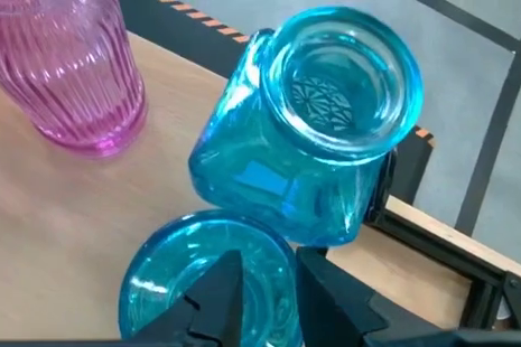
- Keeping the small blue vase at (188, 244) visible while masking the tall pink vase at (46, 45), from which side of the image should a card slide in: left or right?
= left
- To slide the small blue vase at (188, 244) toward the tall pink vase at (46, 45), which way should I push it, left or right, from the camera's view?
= left
